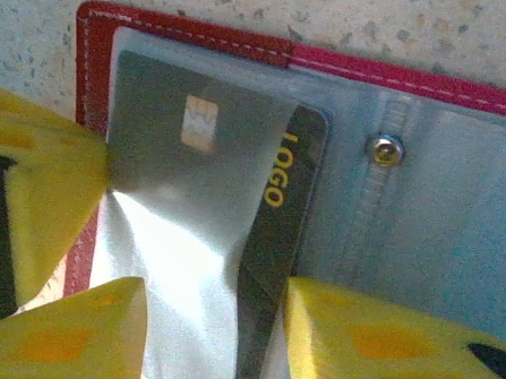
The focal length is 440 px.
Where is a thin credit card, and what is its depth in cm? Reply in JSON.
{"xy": [269, 249], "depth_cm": 10.1}
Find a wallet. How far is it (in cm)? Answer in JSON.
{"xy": [428, 203], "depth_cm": 8.5}
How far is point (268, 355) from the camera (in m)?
0.109
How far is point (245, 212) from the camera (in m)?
0.101
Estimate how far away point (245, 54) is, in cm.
9.7
